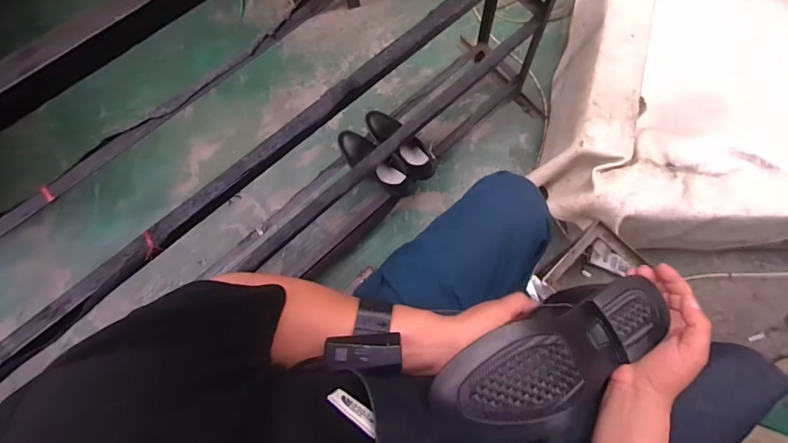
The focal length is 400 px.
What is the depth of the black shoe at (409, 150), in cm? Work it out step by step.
Edges: (371, 110), (429, 178)
Actual size across the line of sight ≈ 26.6 cm
Apparent size = √((429 - 371)² + (178 - 110)²) = 89 px
Distance = focal length · actual size / apparent size = 400 · 26.6 / 89 = 119.6 cm
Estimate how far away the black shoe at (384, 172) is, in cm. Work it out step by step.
Edges: (340, 132), (404, 196)
Actual size across the line of sight ≈ 26.4 cm
Apparent size = √((404 - 340)² + (196 - 132)²) = 91 px
Distance = focal length · actual size / apparent size = 400 · 26.4 / 91 = 116.0 cm
